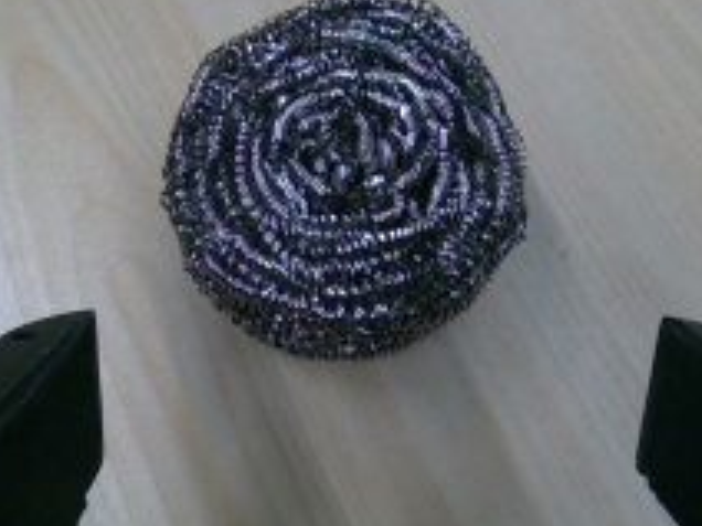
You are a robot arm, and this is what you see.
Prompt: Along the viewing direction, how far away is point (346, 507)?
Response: about 0.132 m

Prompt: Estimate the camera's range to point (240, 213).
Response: about 0.107 m

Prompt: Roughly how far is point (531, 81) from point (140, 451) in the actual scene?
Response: about 0.110 m

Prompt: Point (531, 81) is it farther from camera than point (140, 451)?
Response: yes

